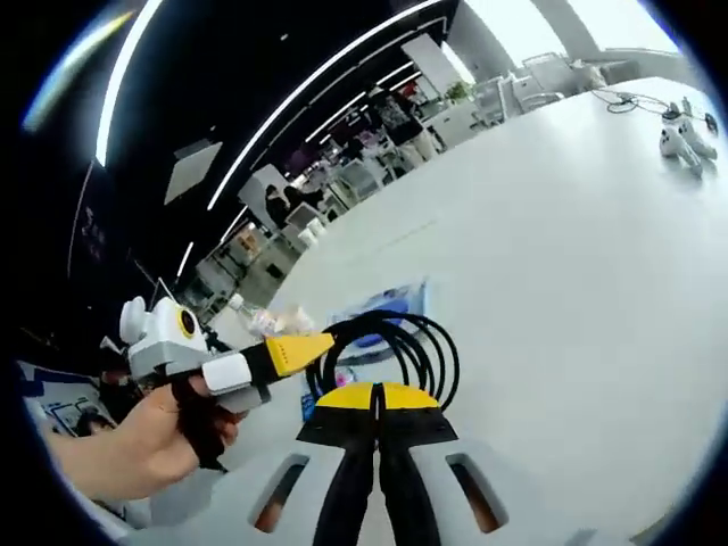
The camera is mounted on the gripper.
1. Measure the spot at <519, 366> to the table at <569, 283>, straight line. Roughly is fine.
4 in
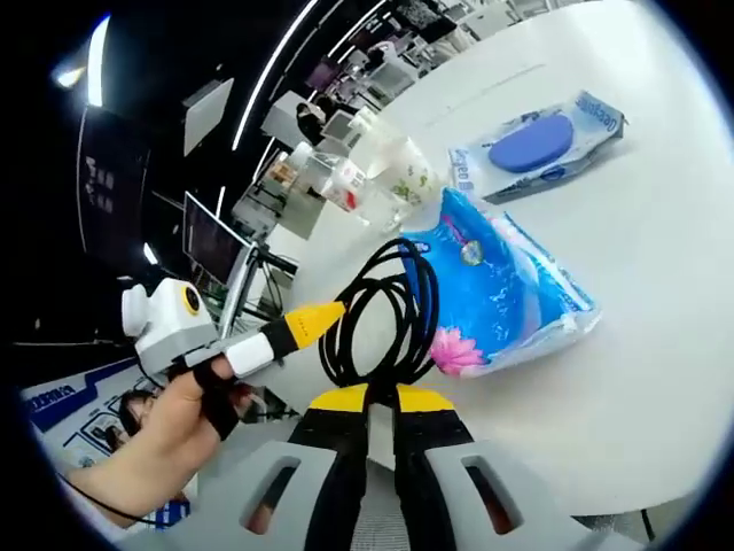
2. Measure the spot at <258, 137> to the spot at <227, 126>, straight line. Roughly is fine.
40 in
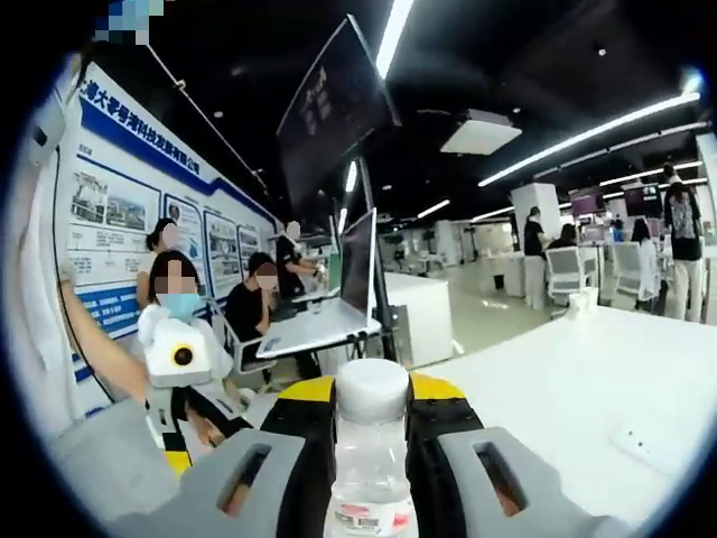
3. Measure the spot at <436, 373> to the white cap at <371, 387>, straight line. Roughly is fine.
19 in
